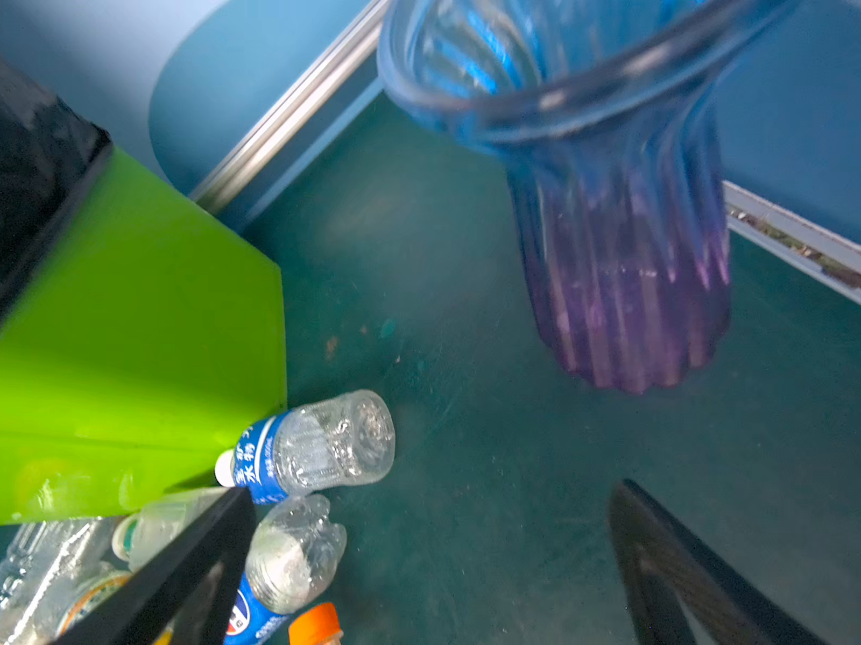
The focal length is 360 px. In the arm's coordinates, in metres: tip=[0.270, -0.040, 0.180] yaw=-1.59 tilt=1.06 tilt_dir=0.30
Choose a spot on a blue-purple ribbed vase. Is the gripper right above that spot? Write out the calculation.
Blue-purple ribbed vase: pixel (621, 251)
Where the gripper would land: (550, 509)
Offset right in the image ≈ 0.065 m
Offset up in the image ≈ 0.071 m
Image right, in the arm's axes = (cos(yaw), sin(yaw)) = (cos(-1.59), sin(-1.59)) = (-0.019, -1.000)
Image up, in the arm's axes = (-sin(yaw), cos(yaw)) = (1.000, -0.019)
Move = offset right * image right + offset up * image up = 0.065 * (-0.019, -1.000) + 0.071 * (1.000, -0.019) = (0.070, -0.066) m
Target = tip + move = (0.270, -0.040) + (0.070, -0.066) = (0.340, -0.106) m
Length of the move = sqrt(0.070^2 + (-0.066)^2) = 0.096 m
Lined up (within 0.02 m)? 0.096 >= 0.02, so no
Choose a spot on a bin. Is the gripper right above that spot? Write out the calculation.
Bin: pixel (124, 335)
Where the gripper would land: (550, 509)
Offset right in the image ≈ -0.241 m
Offset up in the image ≈ 0.101 m
Image right, in the arm's axes = (cos(yaw), sin(yaw)) = (cos(-1.59), sin(-1.59)) = (-0.019, -1.000)
Image up, in the arm's axes = (-sin(yaw), cos(yaw)) = (1.000, -0.019)
Move = offset right * image right + offset up * image up = -0.241 * (-0.019, -1.000) + 0.101 * (1.000, -0.019) = (0.106, 0.239) m
Target = tip + move = (0.270, -0.040) + (0.106, 0.239) = (0.376, 0.199) m
Length of the move = sqrt(0.106^2 + 0.239^2) = 0.261 m
Lined up (within 0.02 m)? 0.261 >= 0.02, so no
